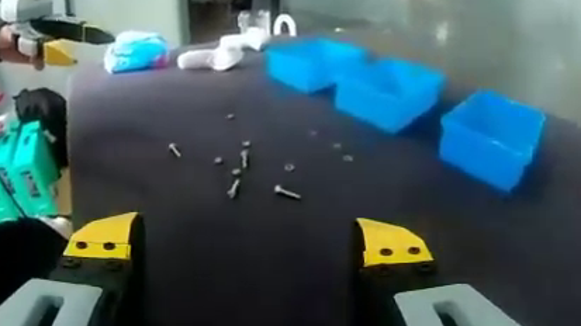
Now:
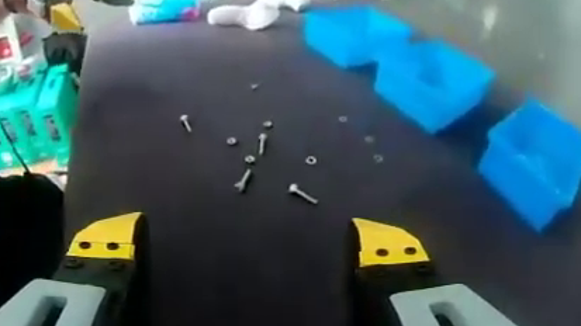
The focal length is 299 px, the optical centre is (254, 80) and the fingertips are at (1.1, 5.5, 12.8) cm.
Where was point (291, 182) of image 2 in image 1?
[275, 184]
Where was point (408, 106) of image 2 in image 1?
[369, 113]
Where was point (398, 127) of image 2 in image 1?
[363, 133]
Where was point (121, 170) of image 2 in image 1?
[121, 193]
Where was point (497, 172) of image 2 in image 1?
[456, 151]
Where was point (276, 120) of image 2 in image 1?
[253, 140]
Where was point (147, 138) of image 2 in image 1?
[140, 165]
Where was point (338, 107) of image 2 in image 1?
[306, 124]
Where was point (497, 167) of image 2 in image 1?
[455, 147]
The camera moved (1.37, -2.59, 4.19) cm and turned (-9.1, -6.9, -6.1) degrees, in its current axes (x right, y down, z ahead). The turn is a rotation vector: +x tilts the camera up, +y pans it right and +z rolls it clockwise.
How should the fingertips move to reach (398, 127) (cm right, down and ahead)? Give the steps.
Match in image 1: (363, 133)
Lens distortion: large, but it has little effect on this depth
Without the rotation = (363, 133) rotated by (9.1, 6.9, 6.1) degrees = (399, 100)
Parallax in y = 100 - 127 = -27 px
Pixels from centre = 100 - 80 = 20 px
Depth = (focal length × move down - pixels from centre × move ahead) / parallax = (299 × (-2.59) - 20 × 4.19) / (-27) = (-774.41 - 83.8) / (-27) = -858.21 / (-27) = 31.8 cm
Right of the camera ≈ 16.9 cm
Down from the camera ≈ 5.4 cm
Offset = (right, down, depth) - fingertips = (16.9, 5.4, 31.8) - (1.1, 5.5, 12.8) = (15.8, -0.1, 19.0) cm
Is that point where the fingertips would close? no
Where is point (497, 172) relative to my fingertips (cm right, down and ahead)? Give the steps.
Match in image 1: (456, 151)
Lens distortion: too large to triangulate
Depth by eye ≈ 21.3 cm
Right of the camera ≈ 24.1 cm
Down from the camera ≈ 9.1 cm
Offset = (right, down, depth) - fingertips = (24.1, 9.1, 21.3) - (1.1, 5.5, 12.8) = (23.0, 3.6, 8.5) cm
Is that point where the fingertips would close? no
